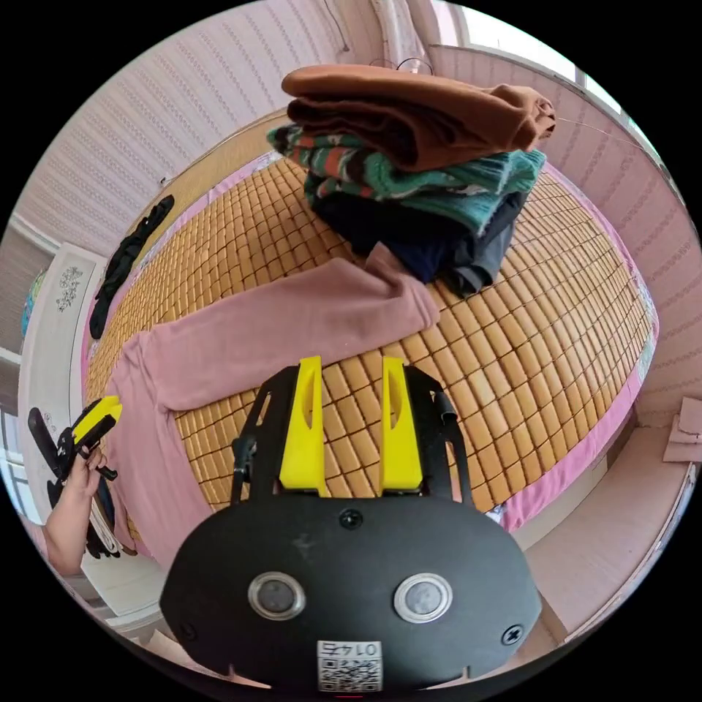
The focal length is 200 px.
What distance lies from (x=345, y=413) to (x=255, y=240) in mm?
311

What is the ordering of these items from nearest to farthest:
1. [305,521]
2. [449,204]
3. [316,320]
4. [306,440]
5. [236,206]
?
[305,521], [306,440], [449,204], [316,320], [236,206]

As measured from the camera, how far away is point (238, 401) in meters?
0.250

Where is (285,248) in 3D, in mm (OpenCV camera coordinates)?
(-99, -164, 270)

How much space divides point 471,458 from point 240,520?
21.7 centimetres

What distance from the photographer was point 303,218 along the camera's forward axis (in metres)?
0.274

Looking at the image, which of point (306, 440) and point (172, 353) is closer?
point (306, 440)

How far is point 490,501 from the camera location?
0.532 ft

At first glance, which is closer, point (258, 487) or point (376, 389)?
point (258, 487)

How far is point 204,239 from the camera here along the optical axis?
33.7cm

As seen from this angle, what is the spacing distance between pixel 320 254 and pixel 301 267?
0.031 m

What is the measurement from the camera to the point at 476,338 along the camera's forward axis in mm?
196

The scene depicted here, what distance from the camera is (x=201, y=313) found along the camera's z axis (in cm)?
26.5

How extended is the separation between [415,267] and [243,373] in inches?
9.54

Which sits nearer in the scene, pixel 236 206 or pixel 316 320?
pixel 316 320

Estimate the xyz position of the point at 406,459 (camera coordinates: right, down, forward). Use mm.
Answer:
(19, 35, 64)

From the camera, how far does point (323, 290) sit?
235 mm

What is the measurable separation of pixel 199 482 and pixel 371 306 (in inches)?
15.14

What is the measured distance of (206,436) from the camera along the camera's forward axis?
25.4 centimetres

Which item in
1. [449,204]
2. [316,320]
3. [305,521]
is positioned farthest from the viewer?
[316,320]

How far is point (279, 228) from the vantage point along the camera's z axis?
282 mm

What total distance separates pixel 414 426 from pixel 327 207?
0.968 feet

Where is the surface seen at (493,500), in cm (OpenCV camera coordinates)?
(16.0, 16.0, 16.1)
